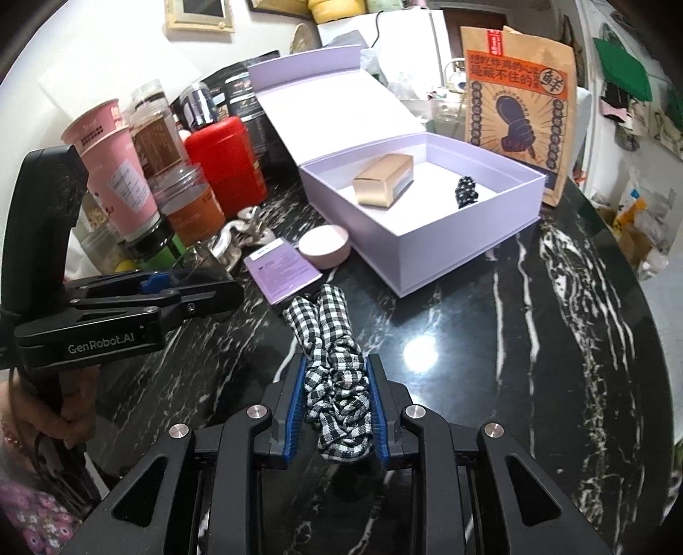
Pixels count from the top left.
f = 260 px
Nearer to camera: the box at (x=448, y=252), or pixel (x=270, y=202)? box at (x=448, y=252)
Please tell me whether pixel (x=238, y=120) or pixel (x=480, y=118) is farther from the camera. pixel (x=238, y=120)
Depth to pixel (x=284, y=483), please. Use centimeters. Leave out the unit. 12.7
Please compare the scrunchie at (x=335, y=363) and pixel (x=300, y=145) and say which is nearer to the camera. scrunchie at (x=335, y=363)
